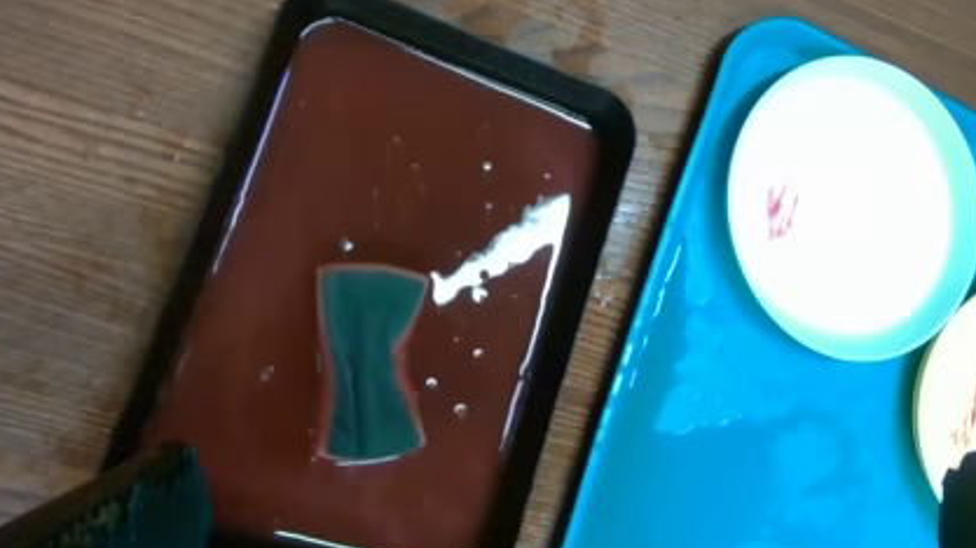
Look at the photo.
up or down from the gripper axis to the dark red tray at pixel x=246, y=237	Down
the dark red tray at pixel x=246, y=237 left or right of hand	Left
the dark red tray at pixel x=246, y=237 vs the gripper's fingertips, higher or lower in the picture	Higher
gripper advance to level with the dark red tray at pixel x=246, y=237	10.1 inches
